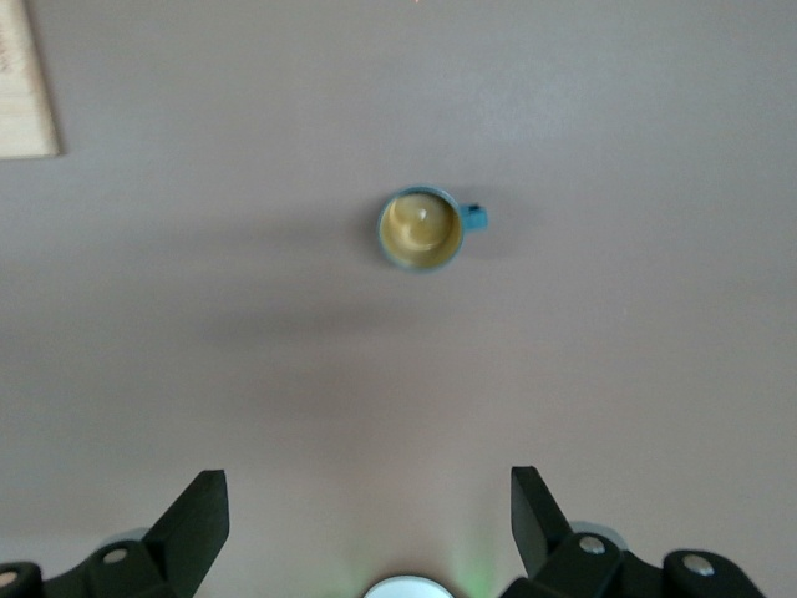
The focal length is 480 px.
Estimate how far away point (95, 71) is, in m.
0.523
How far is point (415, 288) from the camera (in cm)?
57.3
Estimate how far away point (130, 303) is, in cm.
59.8
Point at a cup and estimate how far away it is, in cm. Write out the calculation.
Location: (421, 227)
Endpoints: (397, 193), (454, 254)
Size in the image = sqrt((454 - 397)^2 + (254 - 193)^2) = 83 px
Actual size ≈ 9.3 cm
Distance from the camera = focal length * actual size / size in the image = 480 * 9.3 / 83 = 53.8 cm
